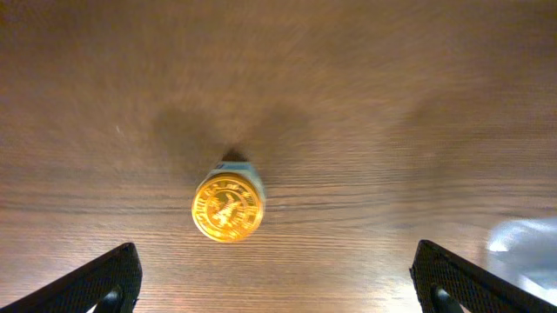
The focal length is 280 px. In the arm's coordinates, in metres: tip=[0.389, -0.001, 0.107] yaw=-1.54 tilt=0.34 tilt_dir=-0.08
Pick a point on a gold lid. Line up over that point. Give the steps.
Gold lid: pixel (227, 209)
Spot straight below the gripper: (272, 182)
Error right in the picture ≈ -0.026 m
Error up in the picture ≈ -0.004 m
Picture right, in the arm's axes = (cos(yaw), sin(yaw)) = (cos(-1.54), sin(-1.54)) = (0.031, -1.000)
Picture up, in the arm's axes = (-sin(yaw), cos(yaw)) = (1.000, 0.031)
Move = error right * picture right + error up * picture up = -0.026 * (0.031, -1.000) + (-0.004) * (1.000, 0.031) = (-0.005, 0.026) m
New position = tip + move = (0.389, -0.001) + (-0.005, 0.026) = (0.384, 0.025) m
Distance to move = sqrt((-0.005)^2 + 0.026^2) = 0.026 m
Lined up before moving (within 0.02 m)? 0.026 >= 0.02, so no
